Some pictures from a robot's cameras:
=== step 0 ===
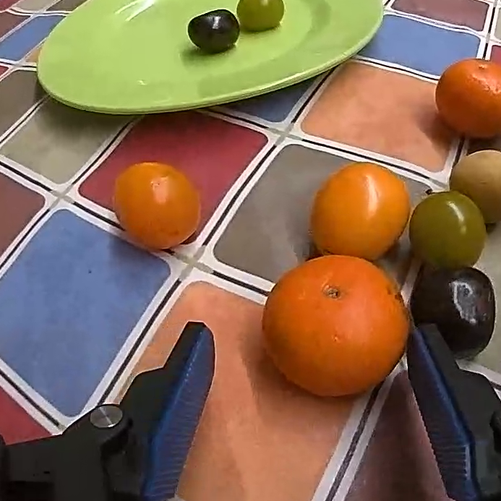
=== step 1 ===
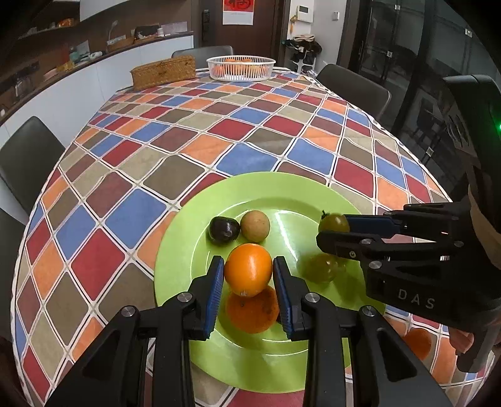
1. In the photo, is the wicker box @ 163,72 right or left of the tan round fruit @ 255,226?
left
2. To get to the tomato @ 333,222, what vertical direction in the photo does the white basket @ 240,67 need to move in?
down
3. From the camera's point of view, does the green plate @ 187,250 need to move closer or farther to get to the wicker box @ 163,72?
farther
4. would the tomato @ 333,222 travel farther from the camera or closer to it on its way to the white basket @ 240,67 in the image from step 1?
farther
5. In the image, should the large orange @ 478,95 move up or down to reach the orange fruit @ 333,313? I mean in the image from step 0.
down
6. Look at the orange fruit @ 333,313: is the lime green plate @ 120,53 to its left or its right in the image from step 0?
left
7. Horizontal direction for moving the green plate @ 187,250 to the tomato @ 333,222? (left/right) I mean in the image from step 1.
right
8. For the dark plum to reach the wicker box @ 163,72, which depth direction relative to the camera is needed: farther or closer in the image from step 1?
farther
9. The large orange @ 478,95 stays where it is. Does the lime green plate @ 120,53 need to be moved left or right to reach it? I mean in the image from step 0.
right
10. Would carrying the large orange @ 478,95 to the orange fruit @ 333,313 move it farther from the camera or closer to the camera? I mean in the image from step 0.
closer
